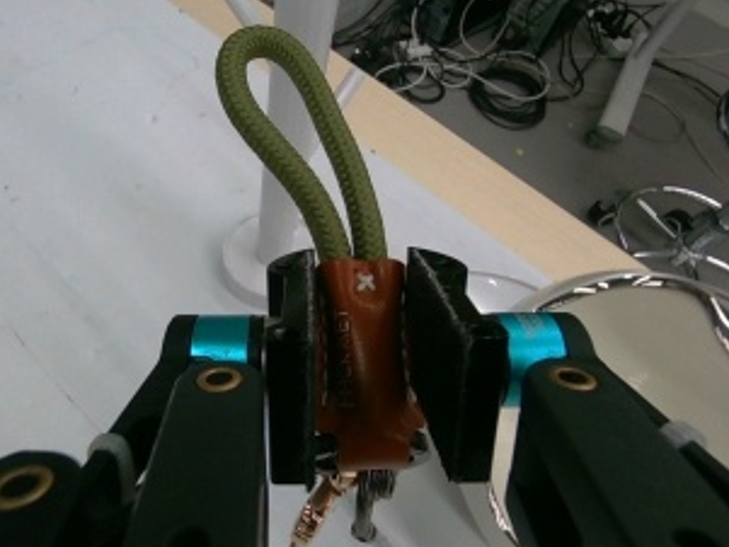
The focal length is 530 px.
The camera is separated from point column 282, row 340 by 8 cm.
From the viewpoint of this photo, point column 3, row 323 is 25 cm away.
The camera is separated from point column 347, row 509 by 24 cm.
